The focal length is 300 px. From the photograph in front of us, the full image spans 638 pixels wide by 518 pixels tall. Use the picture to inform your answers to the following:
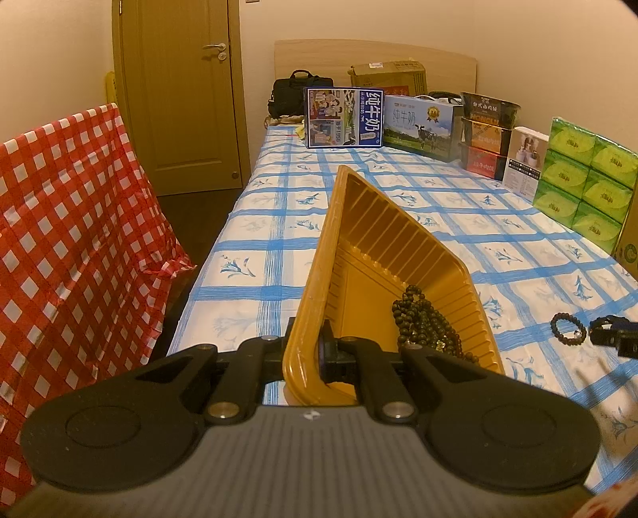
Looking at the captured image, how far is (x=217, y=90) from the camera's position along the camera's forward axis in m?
1.665

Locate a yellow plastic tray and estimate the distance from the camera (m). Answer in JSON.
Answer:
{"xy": [383, 243], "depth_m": 0.344}

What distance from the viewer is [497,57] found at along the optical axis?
1309mm

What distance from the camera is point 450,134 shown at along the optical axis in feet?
2.851

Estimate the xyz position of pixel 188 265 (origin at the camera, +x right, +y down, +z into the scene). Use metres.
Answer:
(-0.385, 0.045, 0.879)

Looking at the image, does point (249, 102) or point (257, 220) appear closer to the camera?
point (257, 220)

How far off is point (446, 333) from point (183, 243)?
1.472 meters

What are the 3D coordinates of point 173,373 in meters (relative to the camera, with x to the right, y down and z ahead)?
(-0.038, 0.034, 0.071)

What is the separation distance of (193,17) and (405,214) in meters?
2.000

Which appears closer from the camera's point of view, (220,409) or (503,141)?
(220,409)

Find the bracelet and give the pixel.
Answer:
[568, 329]

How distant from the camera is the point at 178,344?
0.297 metres

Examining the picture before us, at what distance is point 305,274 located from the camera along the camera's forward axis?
16.06 inches

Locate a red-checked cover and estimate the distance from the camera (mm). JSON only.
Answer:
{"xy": [72, 247], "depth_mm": 431}

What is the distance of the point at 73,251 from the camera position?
1.428 ft

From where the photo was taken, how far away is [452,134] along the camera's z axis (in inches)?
34.16

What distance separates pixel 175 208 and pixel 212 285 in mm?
1710

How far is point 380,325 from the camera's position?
0.883 ft

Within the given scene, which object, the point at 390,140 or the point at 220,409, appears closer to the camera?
the point at 220,409

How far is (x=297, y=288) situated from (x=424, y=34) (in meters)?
1.959
